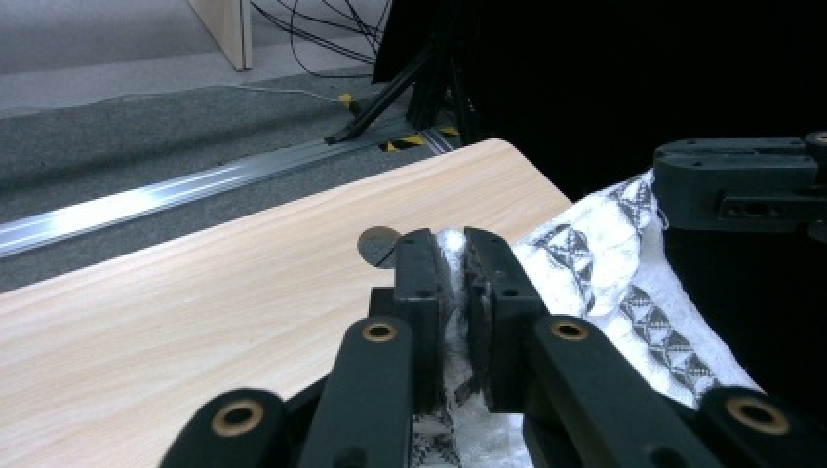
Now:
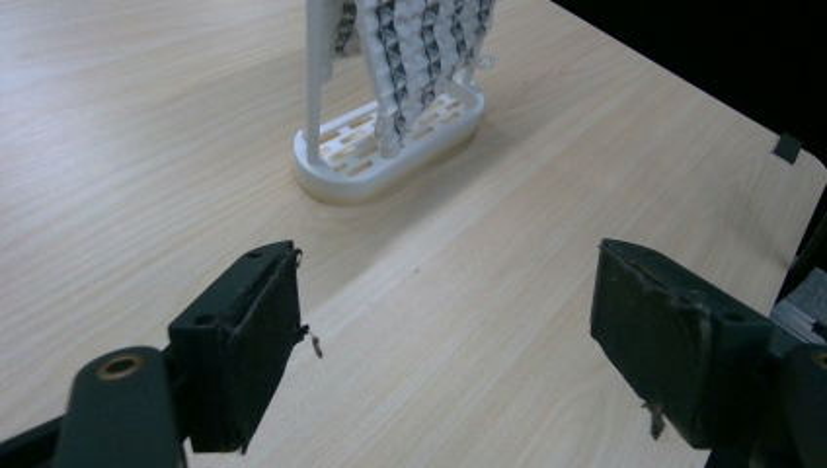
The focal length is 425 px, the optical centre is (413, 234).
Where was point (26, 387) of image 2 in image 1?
out of view
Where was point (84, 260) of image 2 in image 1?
out of view
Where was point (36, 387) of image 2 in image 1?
out of view
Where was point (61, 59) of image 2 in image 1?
[103, 392]
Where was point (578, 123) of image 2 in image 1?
out of view
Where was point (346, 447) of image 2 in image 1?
out of view
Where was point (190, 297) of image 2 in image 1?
out of view
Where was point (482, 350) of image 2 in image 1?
out of view
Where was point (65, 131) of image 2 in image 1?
out of view
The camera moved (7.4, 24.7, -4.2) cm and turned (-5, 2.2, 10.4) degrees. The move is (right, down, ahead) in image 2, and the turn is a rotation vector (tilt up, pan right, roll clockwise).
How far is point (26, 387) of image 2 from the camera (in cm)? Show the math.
Same point in image 1: out of view, so can't triangulate
Estimated depth ≈ 19.2 cm
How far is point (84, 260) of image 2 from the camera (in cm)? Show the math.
Same point in image 1: out of view, so can't triangulate
Estimated depth ≈ 23.1 cm
